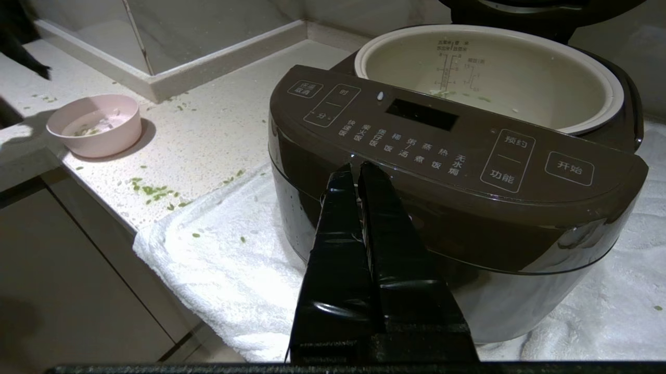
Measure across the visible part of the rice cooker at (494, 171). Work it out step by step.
Actual span ≈ 21.2 cm
Opposite edges: (273, 171), (647, 171)
Span in pixels = 647 - 273 = 374 px
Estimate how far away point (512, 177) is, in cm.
16.9
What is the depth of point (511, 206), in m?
0.160
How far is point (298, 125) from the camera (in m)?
0.209
